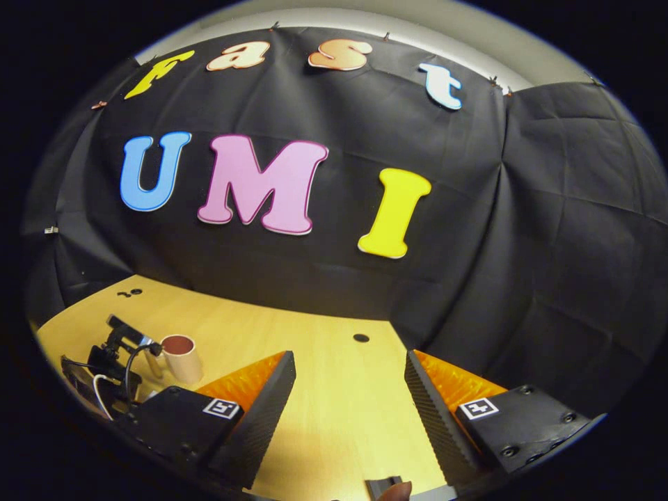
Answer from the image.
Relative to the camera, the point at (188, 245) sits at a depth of 65.4 cm.
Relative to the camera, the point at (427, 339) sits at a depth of 75.4 cm.
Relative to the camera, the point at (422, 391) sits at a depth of 8.5 cm.
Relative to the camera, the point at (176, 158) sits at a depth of 52.9 cm.
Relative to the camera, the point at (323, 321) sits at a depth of 74.8 cm.
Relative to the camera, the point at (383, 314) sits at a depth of 81.2 cm.
